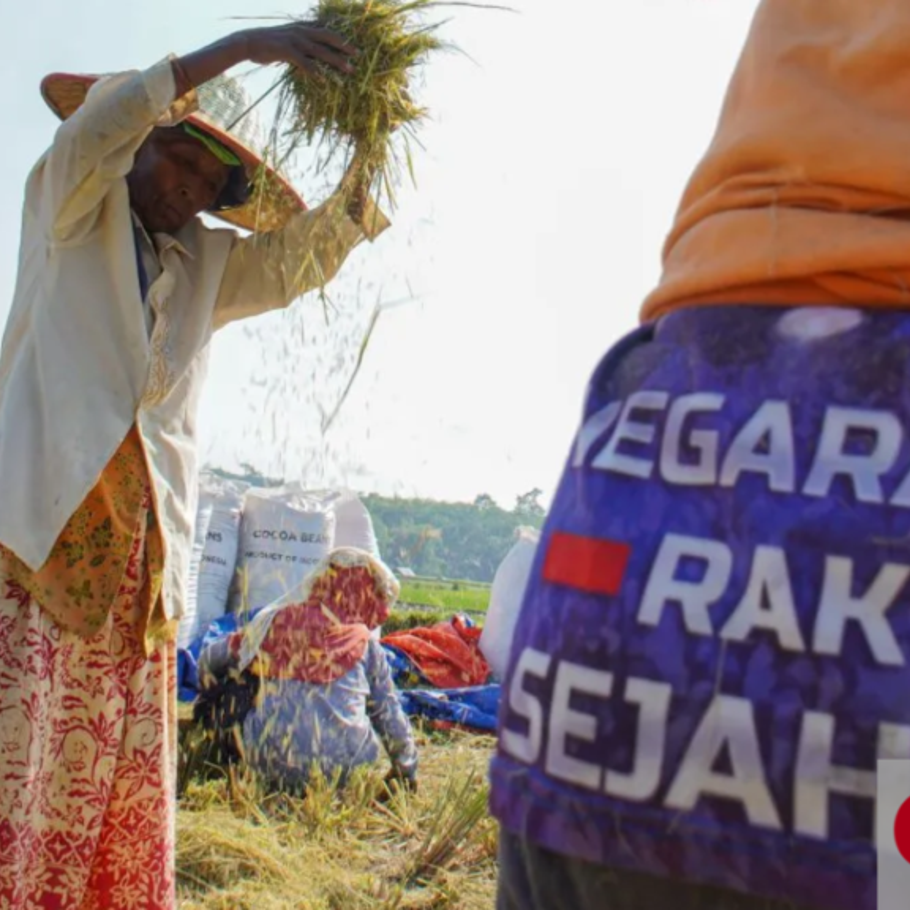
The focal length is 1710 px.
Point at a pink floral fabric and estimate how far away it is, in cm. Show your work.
Pixel: (37, 759)
Opposite edges: (18, 907), (136, 541)
Size in pixels = sqrt((136 - 18)^2 + (907 - 541)^2) = 385 px
Physical size: about 71.0 cm
Distance from the camera = focal length * physical size / size in pixels = 1710 * 71.0 / 385 = 315.4 cm
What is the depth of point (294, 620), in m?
4.623
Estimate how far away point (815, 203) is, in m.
1.845
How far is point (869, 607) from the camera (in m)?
1.739
